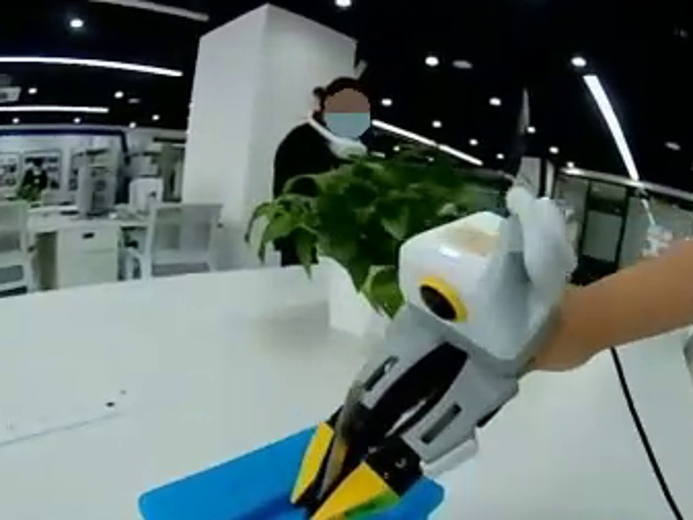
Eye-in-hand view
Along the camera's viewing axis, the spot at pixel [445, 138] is 5273 millimeters out.
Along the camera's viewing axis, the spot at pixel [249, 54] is 3204 millimeters out.
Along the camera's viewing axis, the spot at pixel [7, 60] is 3454 millimeters out.
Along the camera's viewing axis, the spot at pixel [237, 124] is 3303 millimeters out.
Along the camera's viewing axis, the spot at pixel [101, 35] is 3702 millimeters out.
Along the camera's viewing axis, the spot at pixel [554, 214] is 180 millimeters out.
